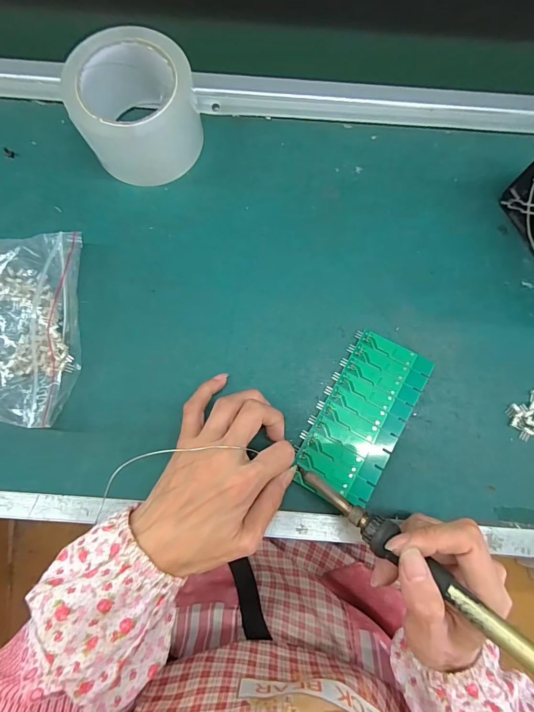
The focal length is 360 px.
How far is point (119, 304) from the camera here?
0.311 meters

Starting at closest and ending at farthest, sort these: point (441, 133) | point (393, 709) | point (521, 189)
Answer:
point (393, 709)
point (521, 189)
point (441, 133)

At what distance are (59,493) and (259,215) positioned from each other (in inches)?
11.47

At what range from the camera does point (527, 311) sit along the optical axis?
317 mm

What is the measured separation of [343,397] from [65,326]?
24.3cm

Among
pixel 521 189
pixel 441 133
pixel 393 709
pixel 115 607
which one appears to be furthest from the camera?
pixel 441 133

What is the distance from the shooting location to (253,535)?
0.792 feet

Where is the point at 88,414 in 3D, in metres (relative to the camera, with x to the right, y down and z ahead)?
(-0.148, 0.049, 0.297)

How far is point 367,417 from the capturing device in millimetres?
290

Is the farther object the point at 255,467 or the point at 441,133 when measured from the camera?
the point at 441,133

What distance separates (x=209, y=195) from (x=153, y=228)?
6.1 cm

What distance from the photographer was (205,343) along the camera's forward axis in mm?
311

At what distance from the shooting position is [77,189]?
34.4 cm

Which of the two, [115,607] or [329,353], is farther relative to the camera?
[329,353]

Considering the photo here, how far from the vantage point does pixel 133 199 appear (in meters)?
0.345

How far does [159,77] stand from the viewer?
0.333 meters

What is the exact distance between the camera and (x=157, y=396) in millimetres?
301

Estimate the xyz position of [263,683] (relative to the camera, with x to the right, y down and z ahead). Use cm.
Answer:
(-0.2, 22.9, 25.1)

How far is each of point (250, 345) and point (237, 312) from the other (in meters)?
0.032

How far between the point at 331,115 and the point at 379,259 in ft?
0.533

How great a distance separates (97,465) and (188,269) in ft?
0.595

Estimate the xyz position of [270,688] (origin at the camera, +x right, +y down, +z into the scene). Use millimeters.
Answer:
(2, 227, 245)
